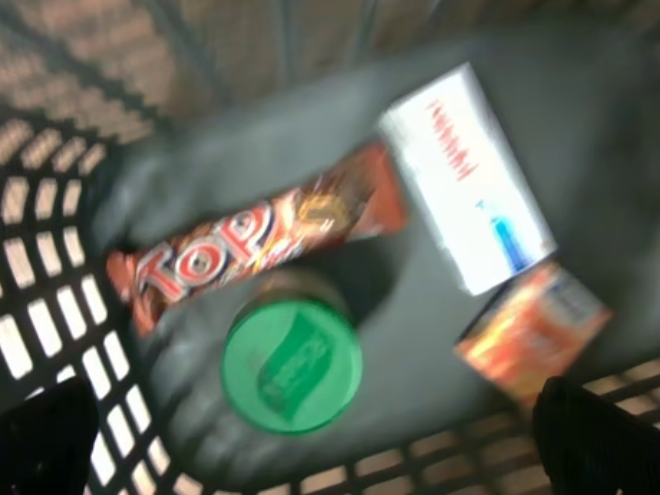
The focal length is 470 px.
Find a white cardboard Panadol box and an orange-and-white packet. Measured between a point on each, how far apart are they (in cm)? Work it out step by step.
White cardboard Panadol box: at (449, 145), depth ~ 26.5 cm
Orange-and-white packet: at (548, 317), depth ~ 27.7 cm
Offset in the image plane ~ 11.8 cm
Depth offset = 27.7 - 26.5 = 1.2 cm
Total distance = sqrt(offset in the image plane**2 + depth offset**2) = sqrt(11.8**2 + 1.2**2) = 11.9 cm
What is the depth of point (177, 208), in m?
0.285
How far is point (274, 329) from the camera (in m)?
0.213
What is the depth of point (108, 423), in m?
0.245
